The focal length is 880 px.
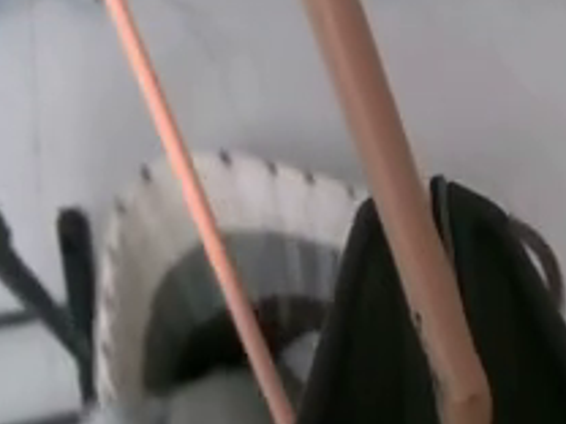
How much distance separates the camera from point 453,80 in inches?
50.77

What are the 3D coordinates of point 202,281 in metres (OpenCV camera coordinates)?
(-0.084, 0.075, 0.945)

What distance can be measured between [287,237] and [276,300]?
16.9 centimetres

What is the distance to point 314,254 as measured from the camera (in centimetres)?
89.0

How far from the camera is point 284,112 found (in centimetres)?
126.1

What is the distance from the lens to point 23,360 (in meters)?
1.139

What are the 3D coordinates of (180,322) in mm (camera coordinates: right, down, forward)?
(-106, 117, 938)

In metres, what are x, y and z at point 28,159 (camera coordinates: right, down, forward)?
(-0.343, -0.071, 1.226)

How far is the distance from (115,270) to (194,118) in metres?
0.561

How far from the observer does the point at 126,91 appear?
1262 mm

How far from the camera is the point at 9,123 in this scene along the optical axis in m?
1.241

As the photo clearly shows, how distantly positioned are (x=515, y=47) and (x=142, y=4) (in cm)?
55.5

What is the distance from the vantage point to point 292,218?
82.2 centimetres

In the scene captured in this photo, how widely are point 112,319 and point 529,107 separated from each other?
0.792 m

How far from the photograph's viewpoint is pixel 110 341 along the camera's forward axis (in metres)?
0.696

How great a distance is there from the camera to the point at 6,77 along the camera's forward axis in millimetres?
1264
